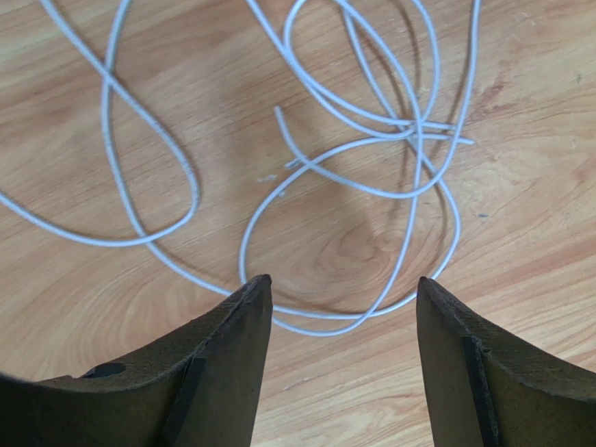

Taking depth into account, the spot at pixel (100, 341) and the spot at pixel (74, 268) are 3 centimetres apart.
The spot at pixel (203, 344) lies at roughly 9 centimetres from the camera.
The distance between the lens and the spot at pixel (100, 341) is 19 centimetres.
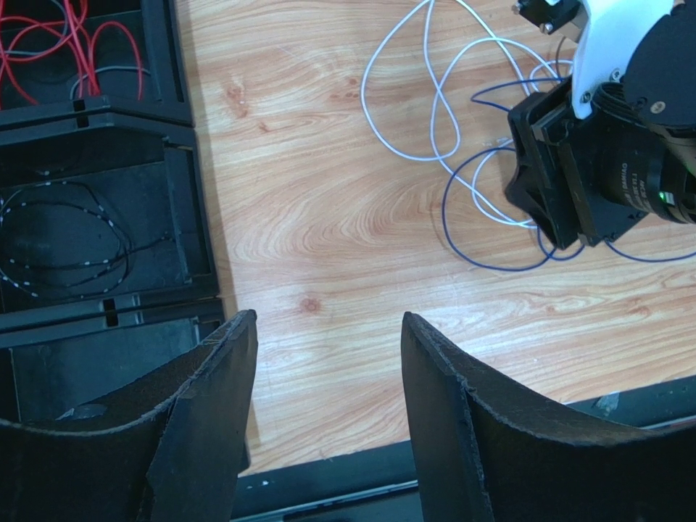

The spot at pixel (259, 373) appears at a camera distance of 35 centimetres.
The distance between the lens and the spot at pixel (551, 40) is 38 centimetres.
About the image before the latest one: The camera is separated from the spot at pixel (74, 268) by 18 centimetres.
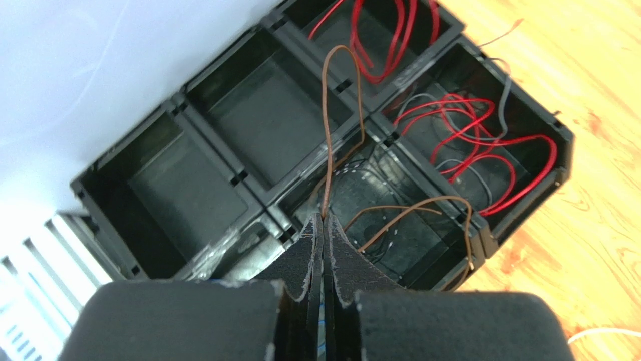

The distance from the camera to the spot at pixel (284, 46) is 31 centimetres.
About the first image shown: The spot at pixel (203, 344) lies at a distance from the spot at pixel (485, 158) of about 13 centimetres.
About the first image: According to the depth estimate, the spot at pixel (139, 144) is 17 centimetres from the camera.
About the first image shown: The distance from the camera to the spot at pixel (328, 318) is 19 centimetres.
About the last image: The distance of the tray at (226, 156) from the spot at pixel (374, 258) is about 18 centimetres.
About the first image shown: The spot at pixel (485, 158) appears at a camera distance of 17 centimetres.
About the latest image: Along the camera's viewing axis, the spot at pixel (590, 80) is 37 centimetres out.
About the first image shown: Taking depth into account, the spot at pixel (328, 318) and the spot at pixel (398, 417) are 7 centimetres apart.
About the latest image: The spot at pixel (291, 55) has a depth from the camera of 31 centimetres.
